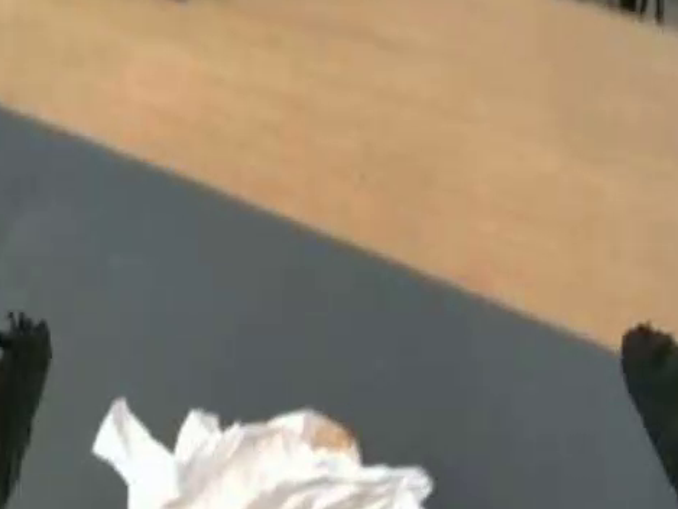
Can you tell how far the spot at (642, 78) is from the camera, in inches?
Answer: 17.9in.
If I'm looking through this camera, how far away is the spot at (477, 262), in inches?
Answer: 12.8in.
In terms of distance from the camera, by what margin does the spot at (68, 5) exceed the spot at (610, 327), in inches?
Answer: 3.6in.
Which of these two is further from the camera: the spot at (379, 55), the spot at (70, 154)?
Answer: The spot at (379, 55).
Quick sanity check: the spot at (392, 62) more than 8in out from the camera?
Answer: Yes.
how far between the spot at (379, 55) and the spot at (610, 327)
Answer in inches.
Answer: 7.0in.
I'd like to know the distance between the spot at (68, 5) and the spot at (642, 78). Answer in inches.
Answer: 13.7in.
